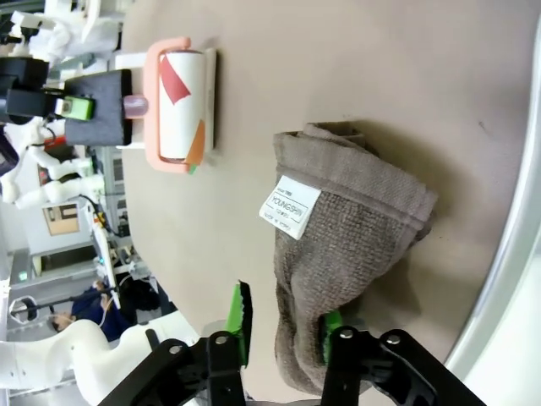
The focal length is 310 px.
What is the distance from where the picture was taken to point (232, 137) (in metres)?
0.294

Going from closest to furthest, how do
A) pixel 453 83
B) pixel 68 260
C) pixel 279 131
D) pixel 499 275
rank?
pixel 499 275
pixel 453 83
pixel 279 131
pixel 68 260

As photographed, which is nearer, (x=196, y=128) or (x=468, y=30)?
(x=468, y=30)

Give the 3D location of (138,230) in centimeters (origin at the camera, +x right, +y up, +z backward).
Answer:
(-30.8, -5.0, -67.3)

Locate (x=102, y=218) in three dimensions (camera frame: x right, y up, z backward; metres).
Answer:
(-1.214, -0.070, -2.008)

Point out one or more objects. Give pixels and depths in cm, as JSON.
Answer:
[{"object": "cloth", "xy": [338, 255], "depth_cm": 11.2}]

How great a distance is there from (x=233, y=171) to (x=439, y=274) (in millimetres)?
211

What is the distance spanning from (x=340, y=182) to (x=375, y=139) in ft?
0.259

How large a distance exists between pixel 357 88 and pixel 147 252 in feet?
1.940

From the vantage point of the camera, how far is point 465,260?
0.141 m

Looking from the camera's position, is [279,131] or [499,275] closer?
[499,275]

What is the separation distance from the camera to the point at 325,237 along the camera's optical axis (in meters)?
0.114

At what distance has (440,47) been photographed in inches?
5.03

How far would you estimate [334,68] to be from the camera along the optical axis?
0.186 meters

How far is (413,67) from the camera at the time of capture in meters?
0.143

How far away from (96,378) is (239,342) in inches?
23.78

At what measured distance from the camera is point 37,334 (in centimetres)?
301.0

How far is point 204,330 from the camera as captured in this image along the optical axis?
1.483 feet
